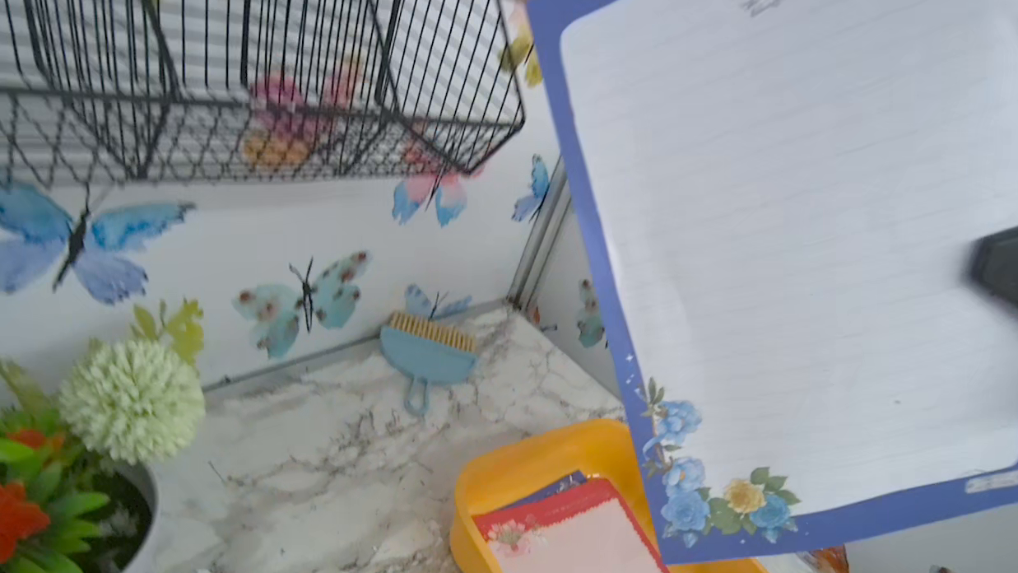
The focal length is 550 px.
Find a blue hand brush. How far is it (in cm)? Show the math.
Position in the image: (429, 351)
Endpoints: (383, 353), (462, 381)
Size in the image = sqrt((462 - 383)**2 + (381 - 353)**2) = 84 px
True size ~ 9.3 cm
Distance from the camera = focal length * true size / size in the image = 550 * 9.3 / 84 = 60.9 cm
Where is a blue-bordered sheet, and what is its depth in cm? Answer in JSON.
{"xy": [808, 66], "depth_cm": 19.3}
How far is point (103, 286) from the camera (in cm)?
41.0
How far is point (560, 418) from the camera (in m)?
0.669
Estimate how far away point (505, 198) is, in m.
0.724
